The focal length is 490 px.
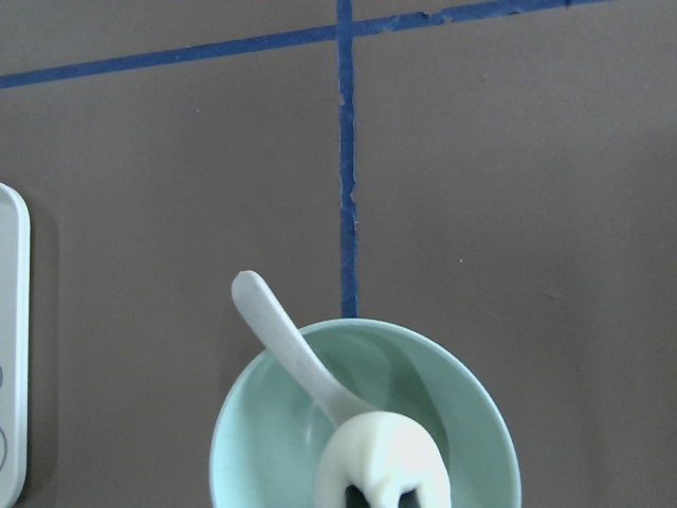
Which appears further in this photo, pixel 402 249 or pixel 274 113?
pixel 274 113

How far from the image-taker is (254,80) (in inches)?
12.32

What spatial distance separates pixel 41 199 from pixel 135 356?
0.436ft

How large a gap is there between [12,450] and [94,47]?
0.278m

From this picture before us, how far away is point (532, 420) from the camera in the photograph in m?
0.254

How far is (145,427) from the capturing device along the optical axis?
303 millimetres

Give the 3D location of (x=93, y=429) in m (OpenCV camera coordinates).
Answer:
(-0.157, 0.112, 0.311)

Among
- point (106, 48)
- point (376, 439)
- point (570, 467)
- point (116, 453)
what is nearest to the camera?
point (376, 439)

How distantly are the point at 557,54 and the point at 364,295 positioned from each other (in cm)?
17.3

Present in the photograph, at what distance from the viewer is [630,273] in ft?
0.824

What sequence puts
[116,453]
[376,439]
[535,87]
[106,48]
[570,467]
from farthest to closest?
[106,48], [116,453], [535,87], [570,467], [376,439]

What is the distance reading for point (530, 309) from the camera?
26.0cm

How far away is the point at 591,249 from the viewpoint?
0.842 feet

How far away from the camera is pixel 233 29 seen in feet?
1.053

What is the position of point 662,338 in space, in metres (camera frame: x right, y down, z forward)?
(0.162, 0.043, 0.245)

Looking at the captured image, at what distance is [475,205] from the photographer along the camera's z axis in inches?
10.73

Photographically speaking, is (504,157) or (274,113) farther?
(274,113)

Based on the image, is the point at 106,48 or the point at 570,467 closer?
the point at 570,467

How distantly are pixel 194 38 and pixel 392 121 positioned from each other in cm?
15.0

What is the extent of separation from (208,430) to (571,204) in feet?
0.799

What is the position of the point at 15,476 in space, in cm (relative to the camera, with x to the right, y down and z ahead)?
(-20.6, 14.3, 30.9)

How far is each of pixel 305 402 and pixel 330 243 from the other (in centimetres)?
9.1

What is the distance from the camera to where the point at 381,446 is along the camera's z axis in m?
0.187
